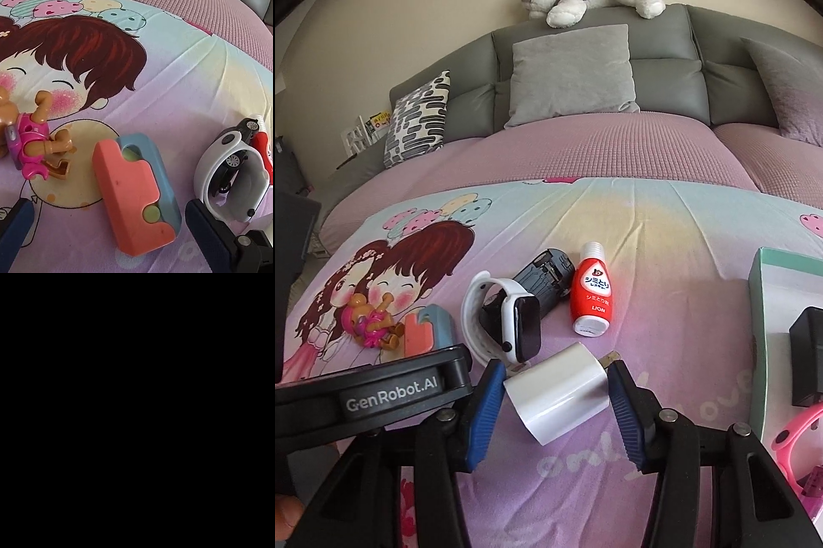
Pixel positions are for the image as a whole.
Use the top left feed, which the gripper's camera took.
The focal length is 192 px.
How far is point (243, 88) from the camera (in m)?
0.172
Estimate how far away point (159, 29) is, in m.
0.192
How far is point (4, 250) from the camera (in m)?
0.069
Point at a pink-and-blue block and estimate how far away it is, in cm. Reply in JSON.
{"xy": [134, 195], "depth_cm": 10.2}
